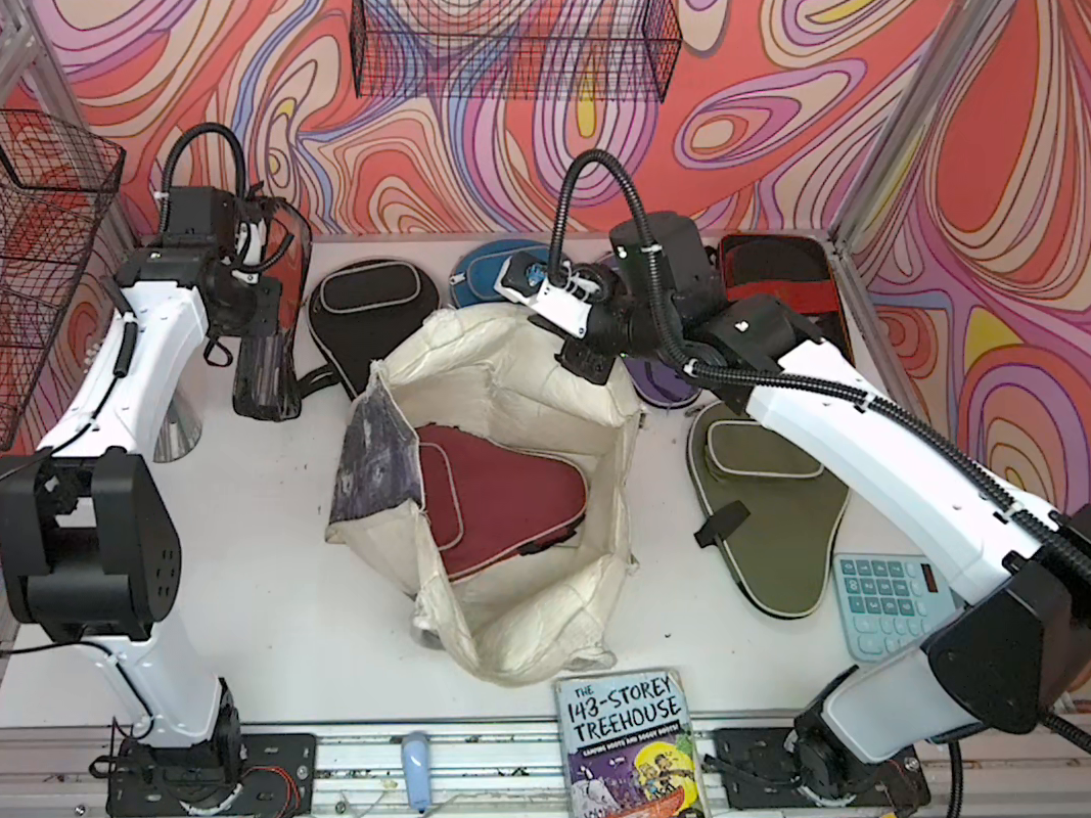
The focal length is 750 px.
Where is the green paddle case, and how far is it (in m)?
(766, 502), 0.919 m
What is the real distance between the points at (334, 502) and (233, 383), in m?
0.194
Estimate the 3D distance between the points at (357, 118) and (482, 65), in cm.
19.7
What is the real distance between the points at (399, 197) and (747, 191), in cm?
56.2
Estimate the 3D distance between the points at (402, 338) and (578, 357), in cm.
16.6
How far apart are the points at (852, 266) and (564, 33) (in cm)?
64.5
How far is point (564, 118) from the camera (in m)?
1.109
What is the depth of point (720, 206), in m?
1.228
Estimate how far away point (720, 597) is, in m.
0.867
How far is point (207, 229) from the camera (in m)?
0.693
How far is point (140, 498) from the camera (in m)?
0.474
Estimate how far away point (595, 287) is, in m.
0.689
